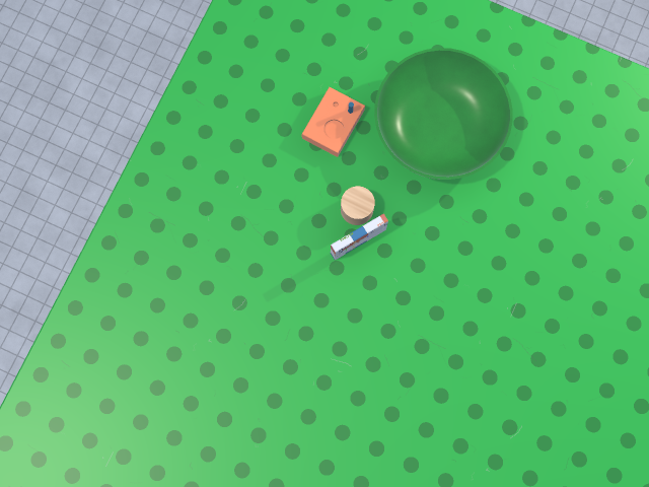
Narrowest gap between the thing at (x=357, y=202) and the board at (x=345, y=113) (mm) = 44 mm
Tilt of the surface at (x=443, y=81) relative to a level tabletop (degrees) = 30°
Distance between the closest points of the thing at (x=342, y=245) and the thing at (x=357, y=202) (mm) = 9 mm
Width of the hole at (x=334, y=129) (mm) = 22 mm
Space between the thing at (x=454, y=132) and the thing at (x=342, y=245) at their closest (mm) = 55 mm
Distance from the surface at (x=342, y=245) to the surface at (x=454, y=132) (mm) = 186 mm
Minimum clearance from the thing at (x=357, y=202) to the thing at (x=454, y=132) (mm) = 42 mm
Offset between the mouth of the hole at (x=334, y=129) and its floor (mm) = 3 mm
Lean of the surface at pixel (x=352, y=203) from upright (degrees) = 90°
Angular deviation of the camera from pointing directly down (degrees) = 12°
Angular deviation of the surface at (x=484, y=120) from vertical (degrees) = 59°
